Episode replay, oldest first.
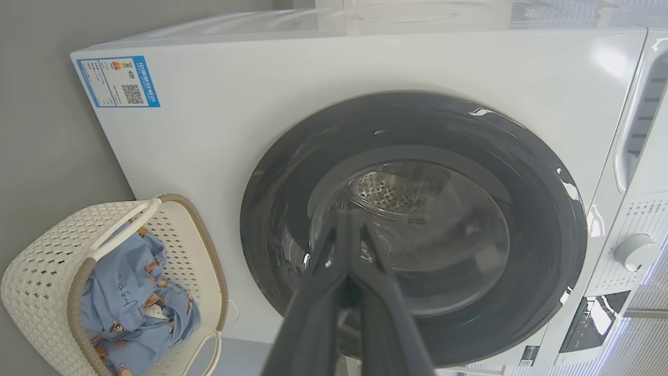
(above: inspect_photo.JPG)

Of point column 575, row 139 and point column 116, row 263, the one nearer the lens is point column 575, row 139.
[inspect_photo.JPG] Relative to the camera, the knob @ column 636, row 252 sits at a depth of 0.438 metres.
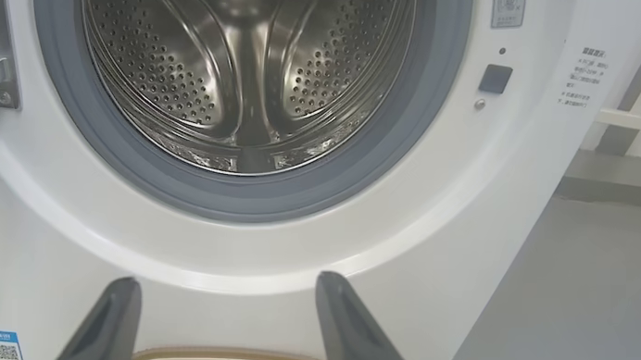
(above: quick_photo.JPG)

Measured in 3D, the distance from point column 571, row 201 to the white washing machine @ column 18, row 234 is 1.436 metres.
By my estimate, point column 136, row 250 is 0.426 metres from the camera.
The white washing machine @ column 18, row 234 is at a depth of 0.377 metres.
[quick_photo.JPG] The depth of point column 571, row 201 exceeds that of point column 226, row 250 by 0.980 metres.
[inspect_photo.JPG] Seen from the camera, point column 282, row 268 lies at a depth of 0.543 metres.
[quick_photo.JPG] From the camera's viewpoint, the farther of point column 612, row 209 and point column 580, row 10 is point column 612, row 209.
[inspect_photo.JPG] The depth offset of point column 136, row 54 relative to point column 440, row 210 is -0.080 metres.
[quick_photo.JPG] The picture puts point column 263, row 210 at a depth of 0.434 metres.
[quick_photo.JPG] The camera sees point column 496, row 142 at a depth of 0.433 metres.
